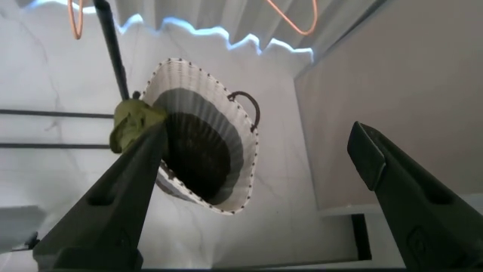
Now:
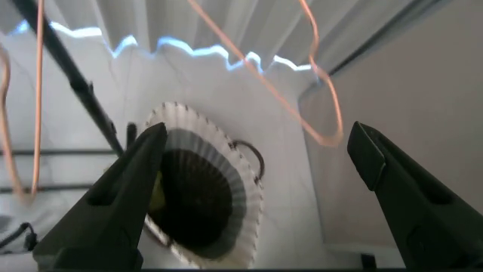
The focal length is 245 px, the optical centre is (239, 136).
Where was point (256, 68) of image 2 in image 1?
[255, 49]
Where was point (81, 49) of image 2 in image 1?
[91, 24]
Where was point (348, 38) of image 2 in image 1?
[340, 20]
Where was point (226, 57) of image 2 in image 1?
[226, 37]
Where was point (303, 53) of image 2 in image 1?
[299, 36]
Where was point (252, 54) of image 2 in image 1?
[251, 35]
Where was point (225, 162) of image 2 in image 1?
[224, 120]
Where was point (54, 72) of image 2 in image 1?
[66, 44]
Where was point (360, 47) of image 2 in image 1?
[351, 28]
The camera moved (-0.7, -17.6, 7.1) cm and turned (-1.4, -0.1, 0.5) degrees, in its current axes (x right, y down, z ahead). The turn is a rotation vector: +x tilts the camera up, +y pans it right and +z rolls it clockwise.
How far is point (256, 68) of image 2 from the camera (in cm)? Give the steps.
Match in image 1: (255, 49)
Lens distortion: small
With the camera's turn undone = (255, 49) rotated by (1.4, 0.1, -0.5) degrees = (255, 42)
Parallax in y = 42 - 68 = -26 px
Pixels from centre = 42 - 136 = -94 px
Depth = (focal length * move down - pixels from centre * move ahead) / parallax = (245 * (-17.6) - (-94) * 7.1) / (-26) = (-4312 - (-667.4)) / (-26) = -3644.6 / (-26) = 140.2 cm
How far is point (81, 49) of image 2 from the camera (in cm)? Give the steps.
Match in image 1: (91, 24)
Lens distortion: small
With the camera's turn undone = (91, 24) rotated by (1.4, 0.1, -0.5) degrees = (89, 18)
Parallax in y = 18 - 49 = -31 px
Pixels from centre = 18 - 136 = -118 px
Depth = (focal length * move down - pixels from centre * move ahead) / parallax = (245 * (-17.6) - (-118) * 7.1) / (-31) = (-4312 - (-837.8)) / (-31) = -3474.2 / (-31) = 112.1 cm
